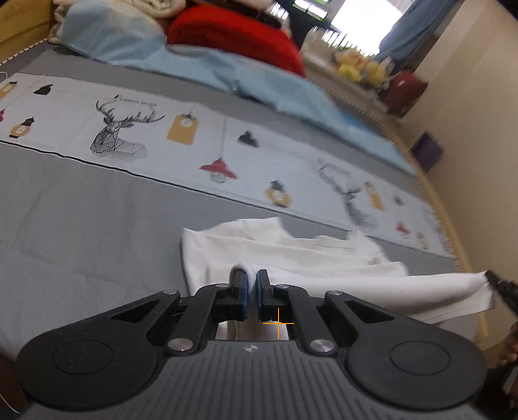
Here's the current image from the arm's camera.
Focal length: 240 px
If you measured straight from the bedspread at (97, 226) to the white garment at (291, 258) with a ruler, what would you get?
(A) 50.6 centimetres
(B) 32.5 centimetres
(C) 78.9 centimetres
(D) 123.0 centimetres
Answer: (B)
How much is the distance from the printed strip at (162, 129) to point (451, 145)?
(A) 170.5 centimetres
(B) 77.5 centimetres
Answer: (A)
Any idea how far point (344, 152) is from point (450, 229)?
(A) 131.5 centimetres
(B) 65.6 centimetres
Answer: (B)
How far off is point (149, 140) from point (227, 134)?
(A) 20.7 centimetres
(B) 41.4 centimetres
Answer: (A)
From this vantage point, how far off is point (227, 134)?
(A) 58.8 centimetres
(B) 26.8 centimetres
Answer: (A)
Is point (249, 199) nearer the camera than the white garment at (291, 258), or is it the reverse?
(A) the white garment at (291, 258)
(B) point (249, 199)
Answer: (A)
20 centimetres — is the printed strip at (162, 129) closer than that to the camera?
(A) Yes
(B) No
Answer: (B)
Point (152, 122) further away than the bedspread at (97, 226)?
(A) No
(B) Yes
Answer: (B)
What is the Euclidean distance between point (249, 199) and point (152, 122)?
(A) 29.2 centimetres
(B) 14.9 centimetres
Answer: (A)
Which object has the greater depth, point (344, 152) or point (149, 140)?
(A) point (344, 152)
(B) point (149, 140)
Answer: (A)
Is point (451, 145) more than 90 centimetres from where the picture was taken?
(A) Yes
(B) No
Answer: (A)
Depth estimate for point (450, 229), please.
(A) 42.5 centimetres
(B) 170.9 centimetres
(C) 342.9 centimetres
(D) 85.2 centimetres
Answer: (D)
